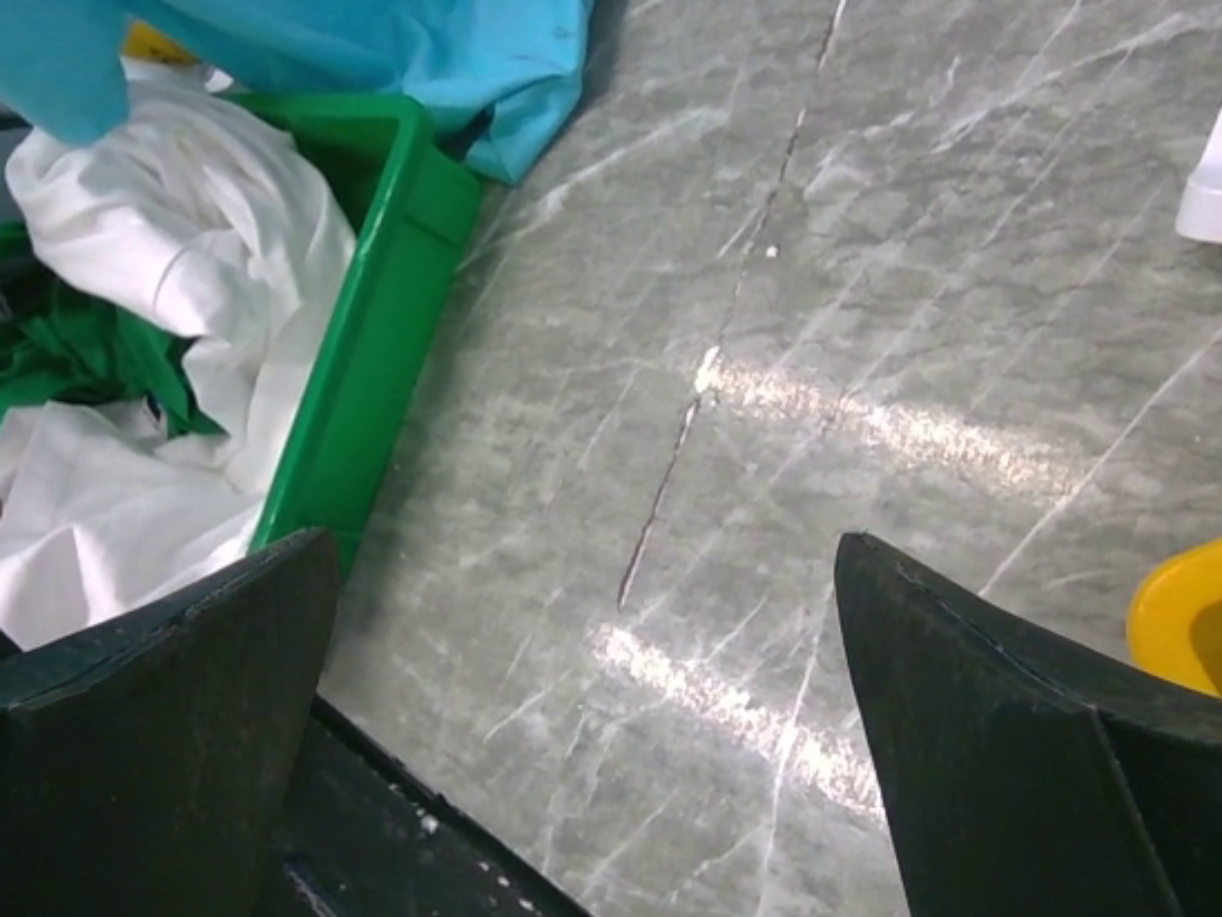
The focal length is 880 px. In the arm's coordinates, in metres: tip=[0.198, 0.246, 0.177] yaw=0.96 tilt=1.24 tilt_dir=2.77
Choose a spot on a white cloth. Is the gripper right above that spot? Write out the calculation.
White cloth: pixel (190, 219)
Spot straight below the gripper: (904, 624)
Error right in the picture ≈ -0.291 m
Error up in the picture ≈ 0.197 m
Picture right, in the arm's axes = (cos(yaw), sin(yaw)) = (cos(0.96), sin(0.96)) = (0.574, 0.819)
Picture up, in the arm's axes = (-sin(yaw), cos(yaw)) = (-0.819, 0.574)
Move = error right · picture right + error up · picture up = -0.291 · (0.574, 0.819) + 0.197 · (-0.819, 0.574) = (-0.328, -0.125) m
New position = tip + move = (0.198, 0.246) + (-0.328, -0.125) = (-0.130, 0.121) m
Length of the move = √((-0.328)² + (-0.125)²) = 0.351 m
Lined up (within 0.02 m)? 0.351 ≥ 0.02, so no
